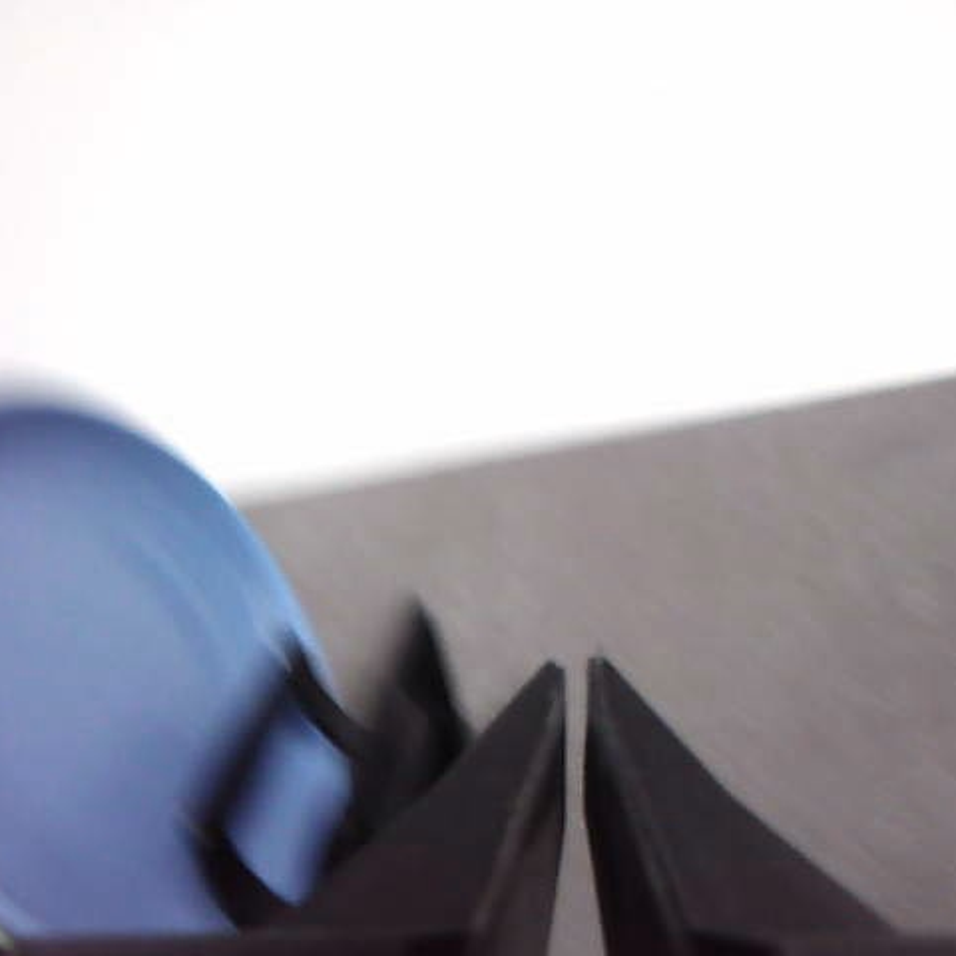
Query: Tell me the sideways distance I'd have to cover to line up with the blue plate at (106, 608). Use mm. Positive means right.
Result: -173
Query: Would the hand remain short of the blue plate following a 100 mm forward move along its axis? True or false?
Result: True
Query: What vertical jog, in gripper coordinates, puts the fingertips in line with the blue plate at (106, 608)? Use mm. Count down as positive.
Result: 96
